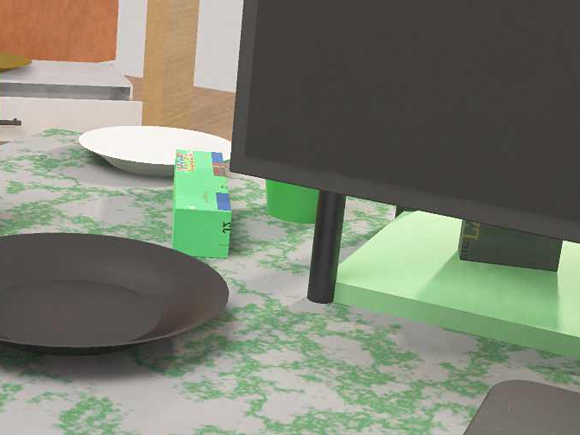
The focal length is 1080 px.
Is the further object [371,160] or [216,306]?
[216,306]

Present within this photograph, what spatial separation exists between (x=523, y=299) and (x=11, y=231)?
1.354ft

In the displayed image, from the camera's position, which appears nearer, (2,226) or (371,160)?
(371,160)

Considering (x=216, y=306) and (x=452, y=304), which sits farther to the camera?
(x=452, y=304)

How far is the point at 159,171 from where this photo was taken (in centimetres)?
108.0

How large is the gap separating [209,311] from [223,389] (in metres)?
0.074

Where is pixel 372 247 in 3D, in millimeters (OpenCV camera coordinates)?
(68, 25, 885)

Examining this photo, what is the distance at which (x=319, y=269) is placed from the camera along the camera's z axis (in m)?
0.788

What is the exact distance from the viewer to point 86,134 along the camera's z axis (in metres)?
1.143

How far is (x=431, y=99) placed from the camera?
56.9cm

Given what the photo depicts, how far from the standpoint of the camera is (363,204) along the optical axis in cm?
106.7

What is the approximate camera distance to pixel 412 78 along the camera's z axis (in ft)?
1.870

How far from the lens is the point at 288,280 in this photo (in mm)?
837

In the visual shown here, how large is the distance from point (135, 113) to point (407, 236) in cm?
163.4

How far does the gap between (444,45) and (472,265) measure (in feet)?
1.112

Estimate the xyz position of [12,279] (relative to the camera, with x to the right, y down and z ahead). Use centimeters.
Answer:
(-19.6, 4.4, 76.4)

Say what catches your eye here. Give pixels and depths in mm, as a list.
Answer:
- box (200,204): 866 mm
- plate (149,147): 1182 mm

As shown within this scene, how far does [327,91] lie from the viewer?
591 millimetres
